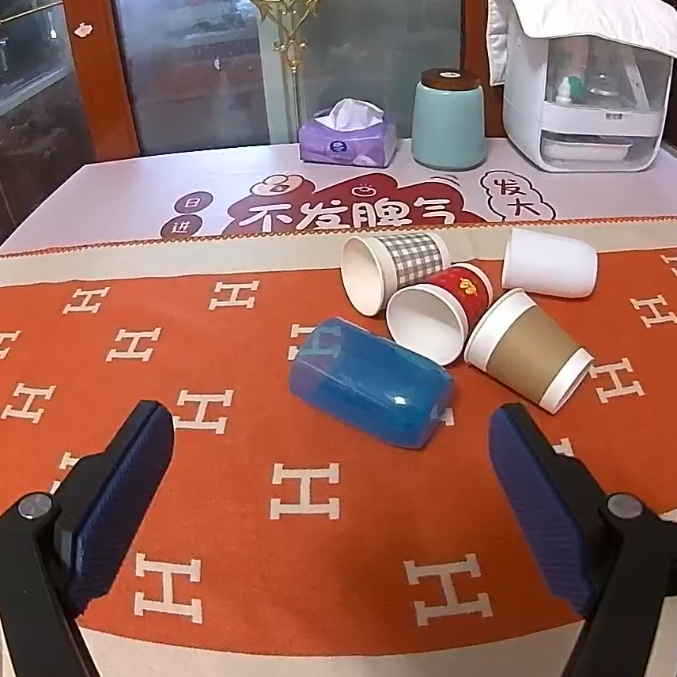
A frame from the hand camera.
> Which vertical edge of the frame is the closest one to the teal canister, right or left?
right
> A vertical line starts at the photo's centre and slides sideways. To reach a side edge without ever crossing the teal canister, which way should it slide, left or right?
left
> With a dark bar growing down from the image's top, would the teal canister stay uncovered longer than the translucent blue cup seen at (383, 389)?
no
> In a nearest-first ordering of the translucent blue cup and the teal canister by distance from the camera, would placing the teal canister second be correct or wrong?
correct
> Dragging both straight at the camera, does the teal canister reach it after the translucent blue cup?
yes
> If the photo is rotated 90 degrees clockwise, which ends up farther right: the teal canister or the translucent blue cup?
the teal canister
